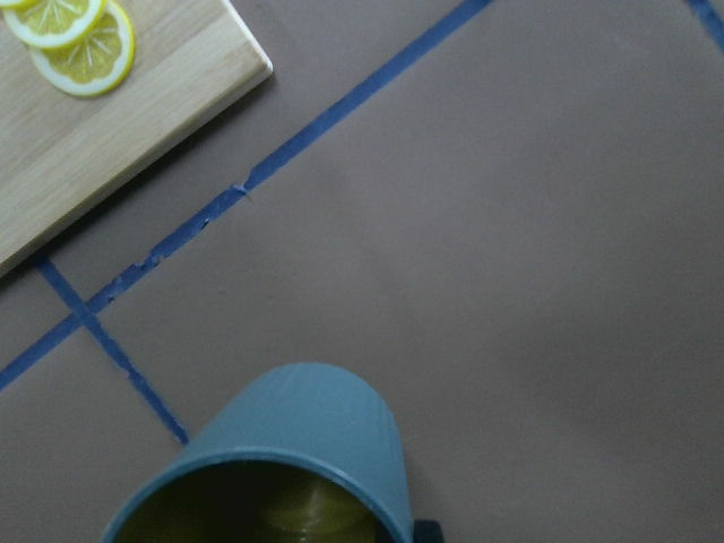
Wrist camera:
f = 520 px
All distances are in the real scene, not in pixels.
The distance separating pixel [467, 375] and pixel [646, 301] is roughly 11.2 cm.
Pixel [646, 301] lies at roughly 30.5 cm from the camera.
From pixel [608, 442] to pixel [354, 48] it is 27.7 cm.
